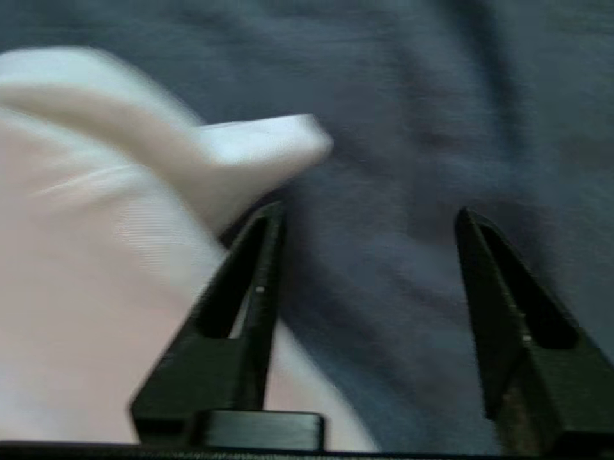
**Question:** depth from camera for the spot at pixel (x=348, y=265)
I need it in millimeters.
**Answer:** about 163 mm

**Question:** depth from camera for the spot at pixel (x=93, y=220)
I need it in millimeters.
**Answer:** about 141 mm

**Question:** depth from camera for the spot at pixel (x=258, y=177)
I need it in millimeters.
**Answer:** about 135 mm

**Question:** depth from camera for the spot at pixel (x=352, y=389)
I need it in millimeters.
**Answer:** about 164 mm

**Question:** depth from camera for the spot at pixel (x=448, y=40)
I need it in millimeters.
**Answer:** about 161 mm

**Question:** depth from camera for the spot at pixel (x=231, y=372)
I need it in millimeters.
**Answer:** about 67 mm

